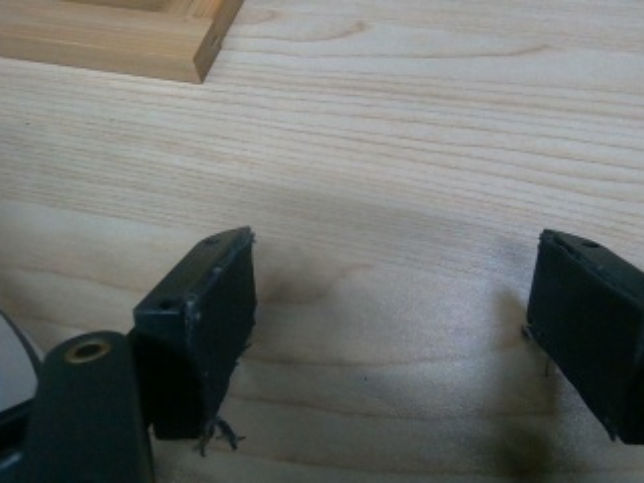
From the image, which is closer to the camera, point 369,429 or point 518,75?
point 369,429

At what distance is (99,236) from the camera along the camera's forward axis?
12.1 cm

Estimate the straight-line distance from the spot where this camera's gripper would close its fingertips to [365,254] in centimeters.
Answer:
0.7

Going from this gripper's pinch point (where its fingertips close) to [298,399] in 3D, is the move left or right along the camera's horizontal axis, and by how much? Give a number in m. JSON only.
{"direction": "left", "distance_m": 0.021}

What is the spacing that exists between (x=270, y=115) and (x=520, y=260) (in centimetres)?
8.6

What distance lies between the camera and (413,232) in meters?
0.115

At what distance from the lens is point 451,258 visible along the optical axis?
11.1 cm

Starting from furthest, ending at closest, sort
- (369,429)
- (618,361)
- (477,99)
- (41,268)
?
(477,99) > (41,268) > (369,429) > (618,361)

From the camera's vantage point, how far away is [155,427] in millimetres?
72

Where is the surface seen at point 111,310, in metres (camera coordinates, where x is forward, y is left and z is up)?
(0.110, 0.051, -0.017)

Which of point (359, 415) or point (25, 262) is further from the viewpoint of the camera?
point (25, 262)

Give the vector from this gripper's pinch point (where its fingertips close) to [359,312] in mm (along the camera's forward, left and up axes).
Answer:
(-6, 7, -9)

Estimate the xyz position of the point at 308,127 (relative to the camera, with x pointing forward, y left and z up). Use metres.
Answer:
(0.135, 0.004, 0.035)

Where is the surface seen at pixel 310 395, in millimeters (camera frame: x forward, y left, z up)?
(97, 2, -34)

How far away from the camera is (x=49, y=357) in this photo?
0.208 ft

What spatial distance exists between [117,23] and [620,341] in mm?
167

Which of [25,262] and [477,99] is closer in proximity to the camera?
[25,262]

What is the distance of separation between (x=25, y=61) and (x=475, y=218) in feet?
0.524

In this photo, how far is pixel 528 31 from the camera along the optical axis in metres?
0.153

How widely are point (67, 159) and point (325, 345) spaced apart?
0.314 feet

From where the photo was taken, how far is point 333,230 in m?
0.117

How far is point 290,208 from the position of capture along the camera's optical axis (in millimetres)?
121

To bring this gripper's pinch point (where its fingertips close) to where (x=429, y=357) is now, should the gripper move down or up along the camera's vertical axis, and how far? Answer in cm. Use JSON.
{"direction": "down", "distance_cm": 1.8}

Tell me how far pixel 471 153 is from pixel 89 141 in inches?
4.56

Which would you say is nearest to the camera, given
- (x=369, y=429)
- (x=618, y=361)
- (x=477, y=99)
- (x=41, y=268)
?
(x=618, y=361)

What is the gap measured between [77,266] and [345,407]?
7.7 cm

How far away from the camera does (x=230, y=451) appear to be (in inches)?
3.64
